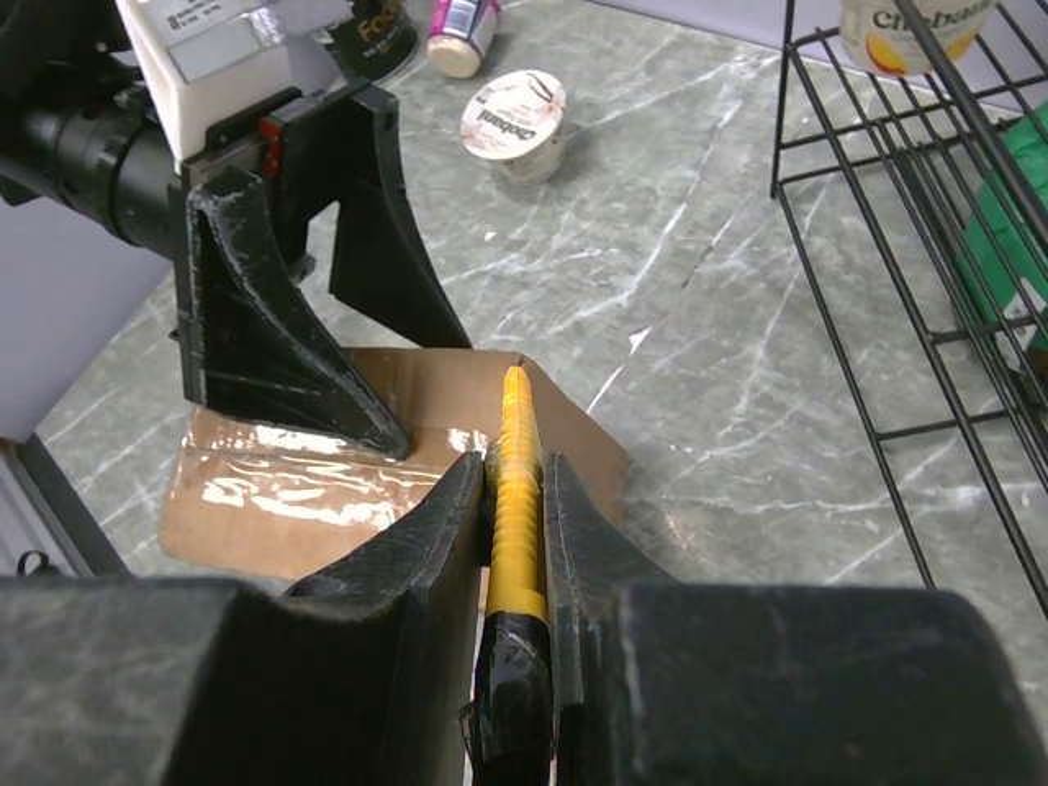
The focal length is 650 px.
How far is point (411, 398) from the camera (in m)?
0.271
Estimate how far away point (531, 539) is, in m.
0.113
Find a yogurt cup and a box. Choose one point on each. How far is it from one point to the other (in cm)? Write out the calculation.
Yogurt cup: pixel (511, 126), depth ~ 54.6 cm
Box: pixel (267, 500), depth ~ 27.1 cm
Gap across the image ~ 28.5 cm
Depth gap = 54.6 - 27.1 = 27.5 cm
Distance = sqrt(gap across the image**2 + depth gap**2) = sqrt(28.5**2 + 27.5**2) = 39.6 cm
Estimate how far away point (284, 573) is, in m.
0.262
